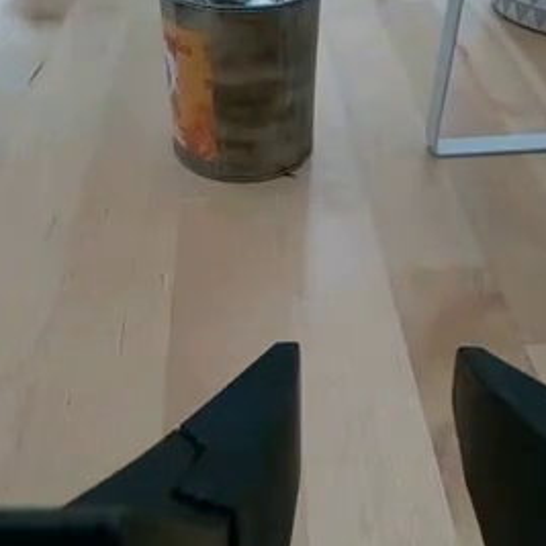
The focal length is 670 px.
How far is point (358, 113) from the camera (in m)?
0.397
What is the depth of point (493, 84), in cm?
43.3
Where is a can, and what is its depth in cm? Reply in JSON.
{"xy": [240, 1], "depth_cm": 29.2}
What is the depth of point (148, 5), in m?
0.508
